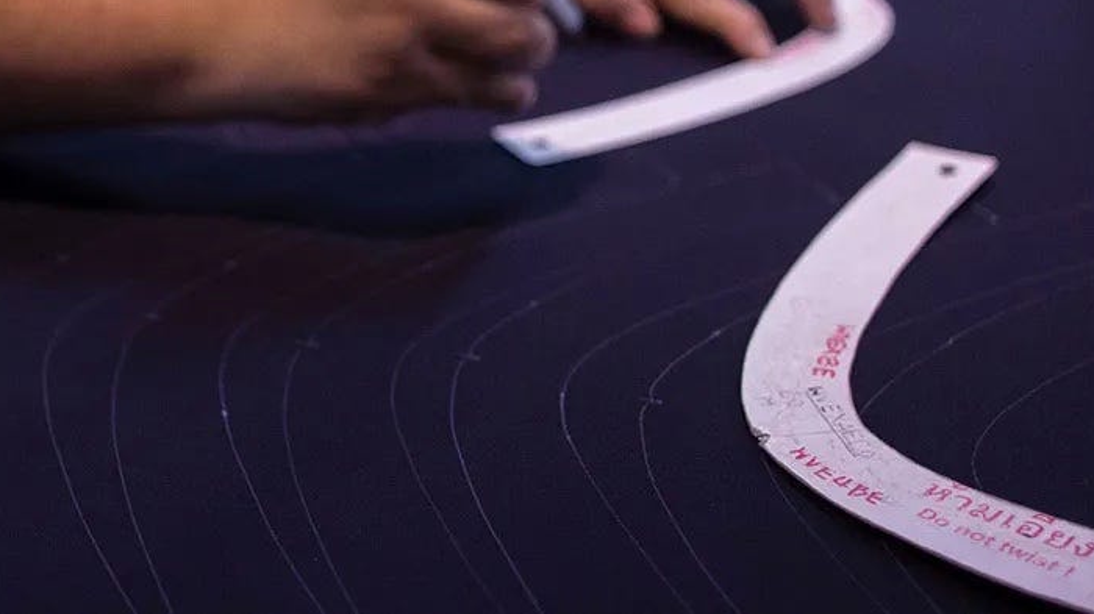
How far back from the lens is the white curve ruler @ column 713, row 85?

Approximately 98.9 centimeters.

